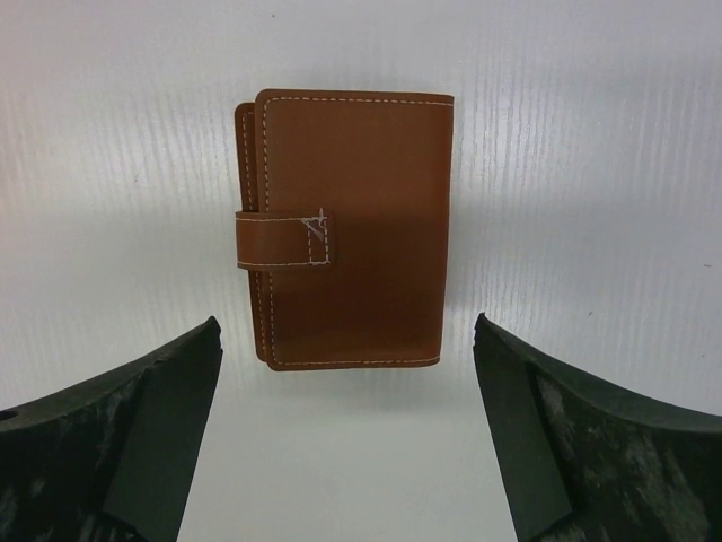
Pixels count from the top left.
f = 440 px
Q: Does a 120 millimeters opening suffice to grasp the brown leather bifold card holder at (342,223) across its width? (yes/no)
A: Yes.
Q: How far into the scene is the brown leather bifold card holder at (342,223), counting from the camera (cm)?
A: Approx. 16.1 centimeters.
